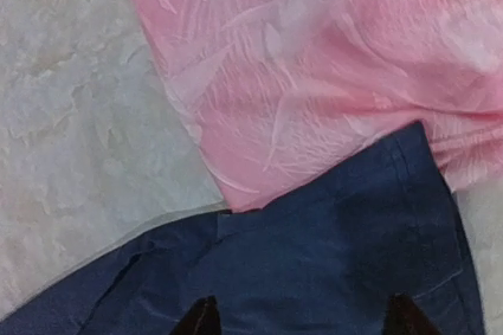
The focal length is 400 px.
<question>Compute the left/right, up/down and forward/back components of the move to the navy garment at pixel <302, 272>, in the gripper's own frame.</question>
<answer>0.1 in to the right / 4.2 in down / 4.4 in forward</answer>
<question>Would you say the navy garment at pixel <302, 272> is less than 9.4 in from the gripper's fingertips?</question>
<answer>yes</answer>
